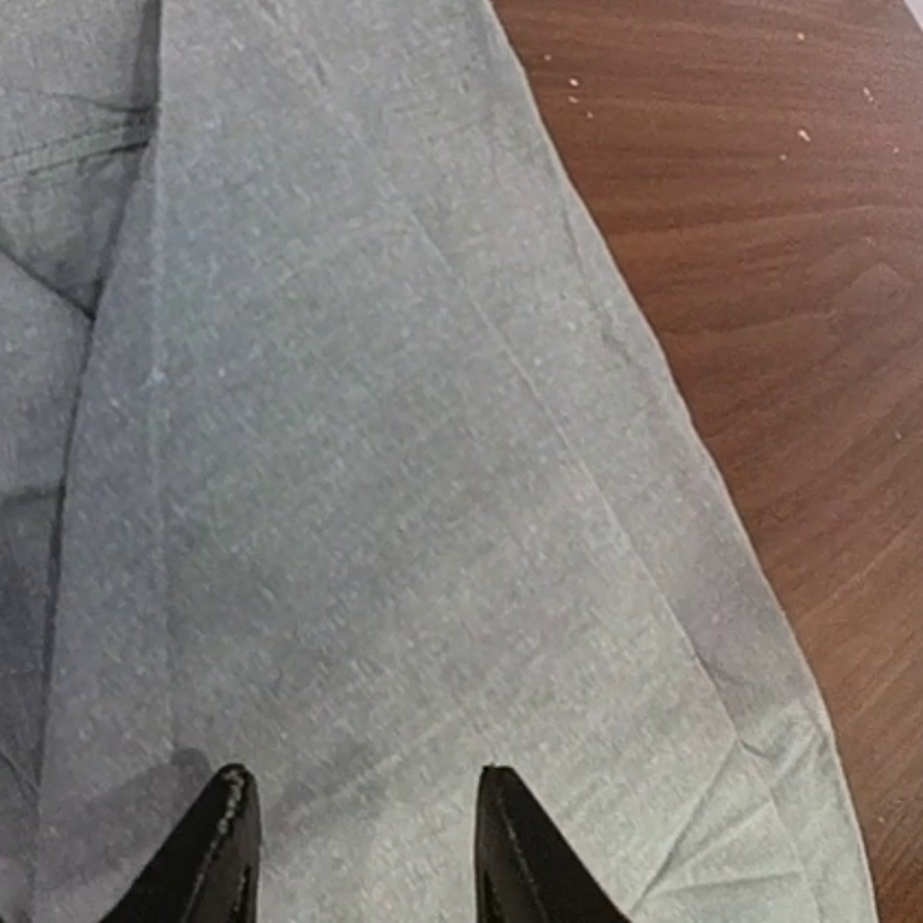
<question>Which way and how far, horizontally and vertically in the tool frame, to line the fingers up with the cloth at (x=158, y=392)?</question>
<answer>left 1.5 in, then up 1.5 in</answer>
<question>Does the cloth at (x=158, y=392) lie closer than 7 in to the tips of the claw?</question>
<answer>yes</answer>
